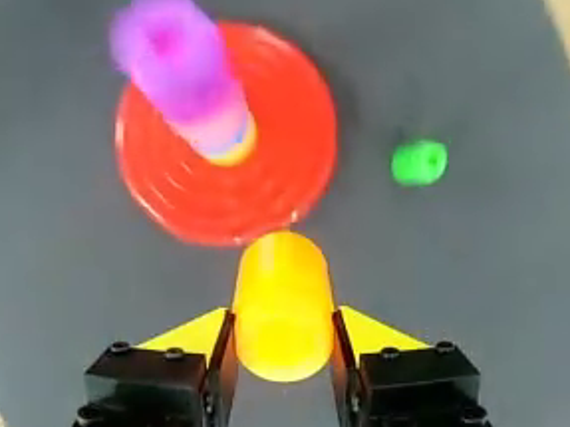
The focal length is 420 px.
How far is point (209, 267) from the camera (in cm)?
32.5
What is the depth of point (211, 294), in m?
0.32
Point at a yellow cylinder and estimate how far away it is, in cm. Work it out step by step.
Position in the image: (285, 304)
Opposite edges: (233, 306), (332, 306)
Span in the image = 332 − 233 = 99 px
True span ≈ 2.7 cm
Depth = focal length × true span / span in the image = 420 × 2.7 / 99 = 11.5 cm
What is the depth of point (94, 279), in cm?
31.8
